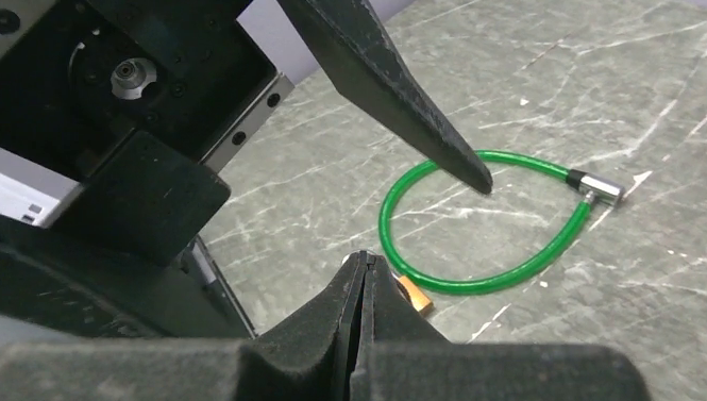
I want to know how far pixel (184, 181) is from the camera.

It's roughly 166 millimeters from the lens.

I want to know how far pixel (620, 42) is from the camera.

It's roughly 596 millimeters from the lens.

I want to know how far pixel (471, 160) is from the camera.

It's roughly 139 millimeters from the lens.

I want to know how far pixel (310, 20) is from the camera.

It's roughly 131 millimeters from the lens.

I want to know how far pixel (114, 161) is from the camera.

It's roughly 147 millimeters from the lens.

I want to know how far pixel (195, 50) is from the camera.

It's roughly 144 millimeters from the lens.

